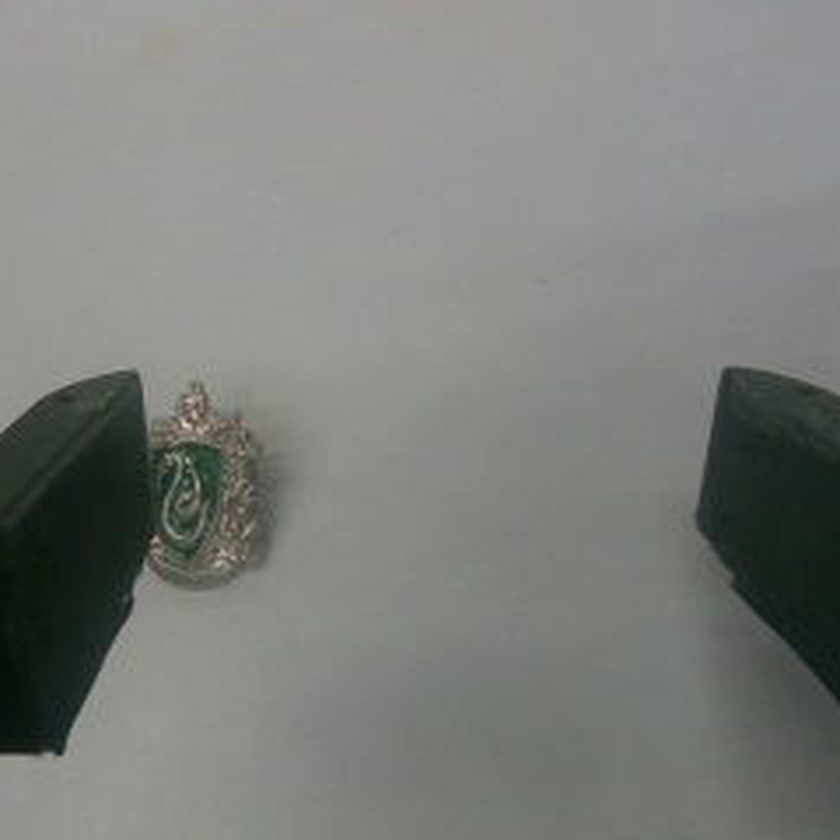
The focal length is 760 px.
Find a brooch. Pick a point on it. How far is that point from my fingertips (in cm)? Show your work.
Where the fingertips would meet: pixel (432, 478), depth: about 11.2 cm
Brooch: pixel (201, 446), depth: about 15.3 cm
Ahead = object depth - fingertip depth = 15.3 - 11.2 = 4.1 cm
Right of the fingertips: about -4.3 cm
Down from the fingertips: about -0.3 cm
Total distance = sqrt(ahead^2 + right^2 + down^2) = sqrt(4.1^2 + (-4.3)^2 + (-0.3)^2) = 5.9 cm
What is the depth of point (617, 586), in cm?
11.8
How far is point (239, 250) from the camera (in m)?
0.199
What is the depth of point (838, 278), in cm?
12.5
